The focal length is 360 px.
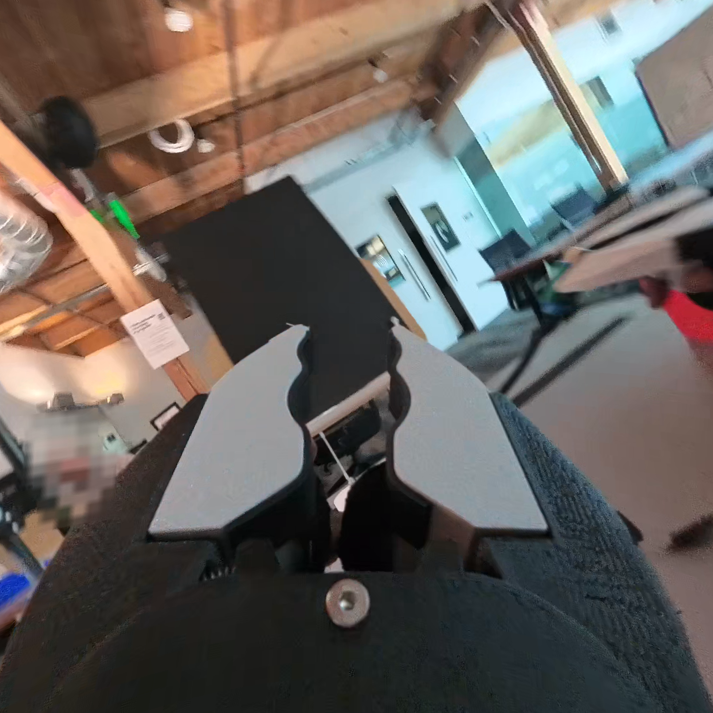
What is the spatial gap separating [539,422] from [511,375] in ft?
0.811

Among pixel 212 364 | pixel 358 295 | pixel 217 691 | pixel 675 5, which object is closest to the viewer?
pixel 217 691

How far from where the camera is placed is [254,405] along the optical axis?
0.292ft

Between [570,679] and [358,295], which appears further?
[358,295]

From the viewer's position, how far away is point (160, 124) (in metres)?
2.796

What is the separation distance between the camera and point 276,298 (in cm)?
62.1

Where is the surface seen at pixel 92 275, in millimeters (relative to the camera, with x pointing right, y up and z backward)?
(-3099, 956, -4144)

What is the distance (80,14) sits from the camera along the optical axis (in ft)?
7.033

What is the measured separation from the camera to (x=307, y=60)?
3123mm

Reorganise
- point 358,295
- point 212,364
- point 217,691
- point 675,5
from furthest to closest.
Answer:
point 675,5 → point 358,295 → point 212,364 → point 217,691

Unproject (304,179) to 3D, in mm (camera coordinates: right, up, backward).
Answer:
(-704, 2391, -4806)

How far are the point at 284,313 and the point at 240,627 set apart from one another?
588 millimetres

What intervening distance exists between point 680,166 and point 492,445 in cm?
379.1

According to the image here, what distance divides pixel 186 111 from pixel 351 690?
3.686 m

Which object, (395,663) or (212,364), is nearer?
(395,663)

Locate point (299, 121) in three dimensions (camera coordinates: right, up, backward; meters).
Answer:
(-0.708, 2.898, -4.387)

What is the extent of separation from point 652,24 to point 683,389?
7227mm

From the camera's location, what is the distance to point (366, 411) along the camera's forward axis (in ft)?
7.061

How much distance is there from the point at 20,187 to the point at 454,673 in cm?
365.5

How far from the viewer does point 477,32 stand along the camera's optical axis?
4.265 meters

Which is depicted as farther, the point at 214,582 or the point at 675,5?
the point at 675,5

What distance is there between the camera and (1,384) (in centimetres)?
388.8

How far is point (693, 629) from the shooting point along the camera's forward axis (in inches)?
8.43
